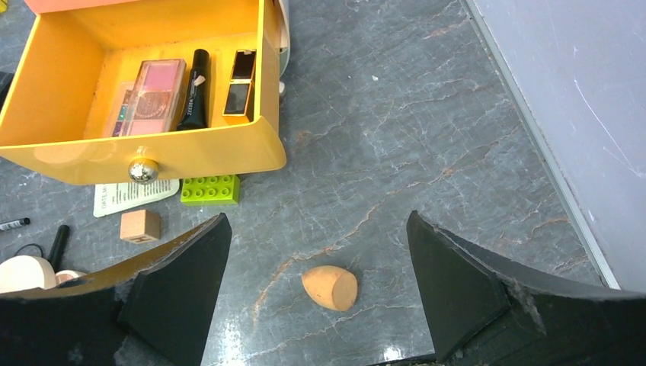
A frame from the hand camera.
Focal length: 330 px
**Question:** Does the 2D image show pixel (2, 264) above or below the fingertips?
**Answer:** below

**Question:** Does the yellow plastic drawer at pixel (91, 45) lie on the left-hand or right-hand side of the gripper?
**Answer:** left

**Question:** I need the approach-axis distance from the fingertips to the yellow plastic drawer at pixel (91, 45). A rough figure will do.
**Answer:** 25 centimeters

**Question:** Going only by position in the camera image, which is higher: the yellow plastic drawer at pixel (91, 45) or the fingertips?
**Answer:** the yellow plastic drawer at pixel (91, 45)

